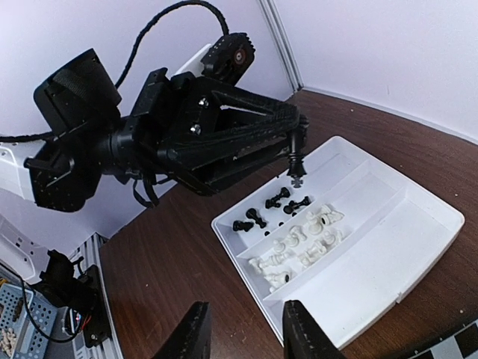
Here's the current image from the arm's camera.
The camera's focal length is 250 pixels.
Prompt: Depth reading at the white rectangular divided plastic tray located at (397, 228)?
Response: 30.6 cm.

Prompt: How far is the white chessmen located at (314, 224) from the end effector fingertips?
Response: 28.7 cm.

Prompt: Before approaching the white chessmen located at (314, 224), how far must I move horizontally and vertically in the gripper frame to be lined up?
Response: Right 10.3 cm, down 12.1 cm.

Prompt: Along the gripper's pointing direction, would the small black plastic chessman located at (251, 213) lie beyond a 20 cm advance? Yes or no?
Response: Yes.

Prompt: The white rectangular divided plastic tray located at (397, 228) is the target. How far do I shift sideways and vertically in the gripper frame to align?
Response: Right 21.5 cm, down 10.1 cm.

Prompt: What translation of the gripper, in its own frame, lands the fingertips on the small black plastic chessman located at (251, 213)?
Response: Right 1.2 cm, down 13.7 cm, forward 29.9 cm.

